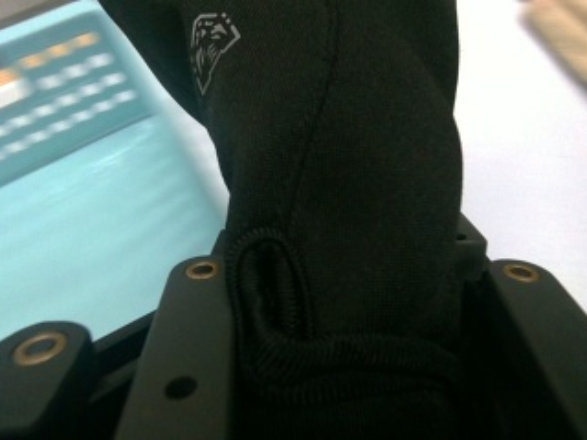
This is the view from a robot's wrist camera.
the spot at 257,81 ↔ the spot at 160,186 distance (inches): 7.9
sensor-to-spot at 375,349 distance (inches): 2.5
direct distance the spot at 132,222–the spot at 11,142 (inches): 3.5
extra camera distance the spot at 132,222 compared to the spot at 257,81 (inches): 6.9
